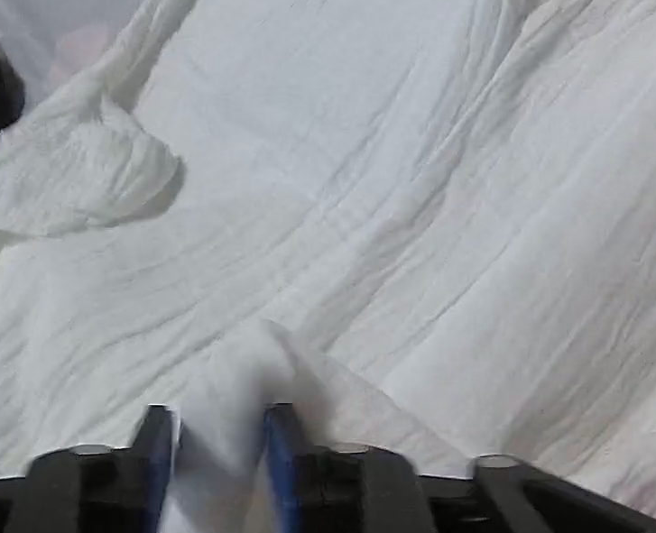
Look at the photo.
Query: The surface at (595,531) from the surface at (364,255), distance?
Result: about 0.168 m
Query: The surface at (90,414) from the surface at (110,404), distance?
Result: about 0.010 m
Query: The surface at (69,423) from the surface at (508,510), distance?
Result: about 0.201 m
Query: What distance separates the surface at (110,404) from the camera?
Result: about 0.238 m
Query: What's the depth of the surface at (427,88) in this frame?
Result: about 0.256 m
